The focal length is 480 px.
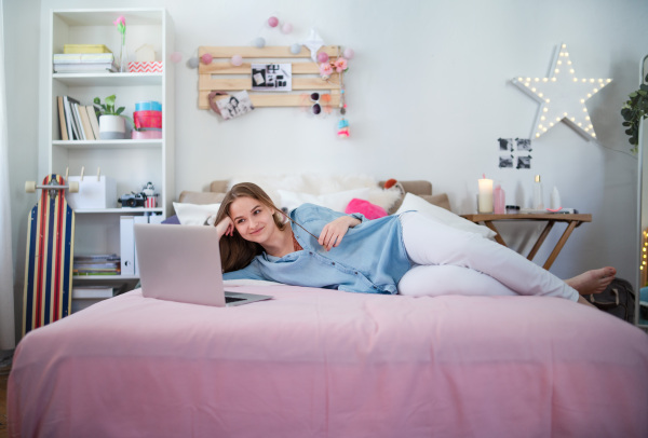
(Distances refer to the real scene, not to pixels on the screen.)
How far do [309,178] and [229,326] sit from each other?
1938mm

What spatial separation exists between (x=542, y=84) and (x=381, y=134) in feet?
3.47

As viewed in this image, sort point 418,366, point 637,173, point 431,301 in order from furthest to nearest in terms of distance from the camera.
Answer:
point 637,173
point 431,301
point 418,366

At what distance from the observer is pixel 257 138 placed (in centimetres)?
312

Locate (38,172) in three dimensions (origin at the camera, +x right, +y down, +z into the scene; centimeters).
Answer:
(-182, -30, 308)

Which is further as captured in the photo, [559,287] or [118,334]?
[559,287]

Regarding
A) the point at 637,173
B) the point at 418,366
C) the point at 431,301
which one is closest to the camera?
the point at 418,366

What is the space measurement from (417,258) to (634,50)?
8.17ft

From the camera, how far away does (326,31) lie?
3.11m

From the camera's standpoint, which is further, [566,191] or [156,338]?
[566,191]

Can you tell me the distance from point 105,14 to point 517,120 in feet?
8.74

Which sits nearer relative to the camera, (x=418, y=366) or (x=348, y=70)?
(x=418, y=366)

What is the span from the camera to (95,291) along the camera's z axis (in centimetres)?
281

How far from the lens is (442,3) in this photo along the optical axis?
3.12 m

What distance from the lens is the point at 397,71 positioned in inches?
123

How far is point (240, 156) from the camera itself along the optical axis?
312cm

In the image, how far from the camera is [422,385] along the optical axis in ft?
3.28

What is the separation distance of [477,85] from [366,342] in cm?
253

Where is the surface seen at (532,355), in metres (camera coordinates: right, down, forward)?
(0.44, 0.29, 1.01)

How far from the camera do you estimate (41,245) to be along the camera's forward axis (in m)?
2.69

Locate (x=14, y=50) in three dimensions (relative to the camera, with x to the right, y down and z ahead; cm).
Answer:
(-192, -105, 299)

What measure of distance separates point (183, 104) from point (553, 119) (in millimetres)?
2374

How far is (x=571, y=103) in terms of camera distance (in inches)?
121
